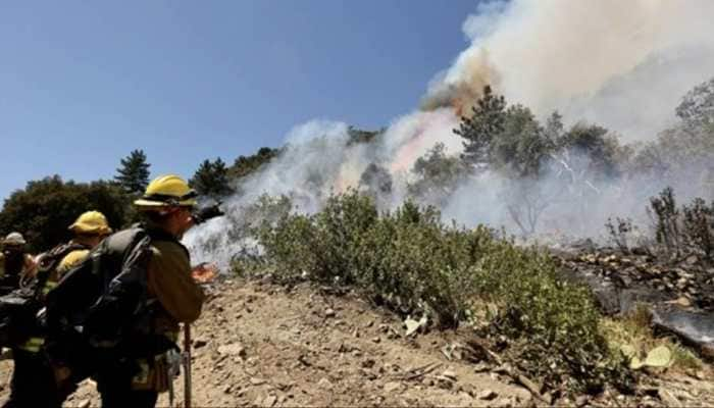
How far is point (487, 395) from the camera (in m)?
4.020
